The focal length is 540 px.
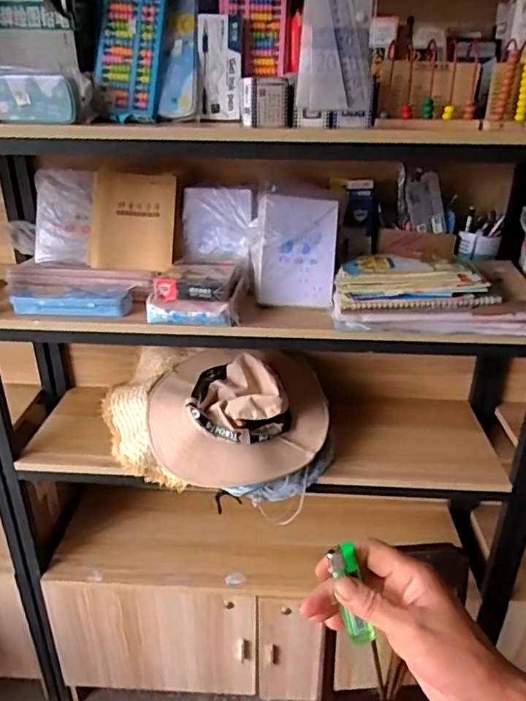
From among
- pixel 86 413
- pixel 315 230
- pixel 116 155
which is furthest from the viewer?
pixel 86 413

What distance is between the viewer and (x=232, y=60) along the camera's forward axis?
33.62 inches

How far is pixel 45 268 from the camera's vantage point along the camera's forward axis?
101.3 cm

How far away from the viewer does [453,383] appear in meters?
1.24

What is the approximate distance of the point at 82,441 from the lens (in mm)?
1087

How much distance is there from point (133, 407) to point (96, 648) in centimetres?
61.9

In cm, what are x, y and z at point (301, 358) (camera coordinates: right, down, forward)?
(8.5, 1.7, 119.7)

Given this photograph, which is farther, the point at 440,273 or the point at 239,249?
the point at 239,249

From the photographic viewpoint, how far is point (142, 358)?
117.5cm

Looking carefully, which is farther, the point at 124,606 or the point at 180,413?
the point at 124,606

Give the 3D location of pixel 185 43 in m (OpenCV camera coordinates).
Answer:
(-0.122, -0.485, 0.850)

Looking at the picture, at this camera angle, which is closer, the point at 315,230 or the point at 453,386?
the point at 315,230

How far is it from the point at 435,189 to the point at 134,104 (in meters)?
0.55

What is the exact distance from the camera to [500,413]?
1.22 metres

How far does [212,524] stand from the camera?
1.24m

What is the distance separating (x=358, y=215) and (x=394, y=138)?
0.24 m

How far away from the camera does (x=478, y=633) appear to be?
1.089ft

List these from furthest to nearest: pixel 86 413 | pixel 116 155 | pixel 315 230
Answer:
pixel 86 413, pixel 116 155, pixel 315 230

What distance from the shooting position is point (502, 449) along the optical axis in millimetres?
1185

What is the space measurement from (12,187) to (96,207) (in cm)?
21.6

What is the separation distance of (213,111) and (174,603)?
1.01 metres

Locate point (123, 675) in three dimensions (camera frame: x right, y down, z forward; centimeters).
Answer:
(-33.6, 78.2, 129.6)

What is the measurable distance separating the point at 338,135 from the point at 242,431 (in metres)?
0.53
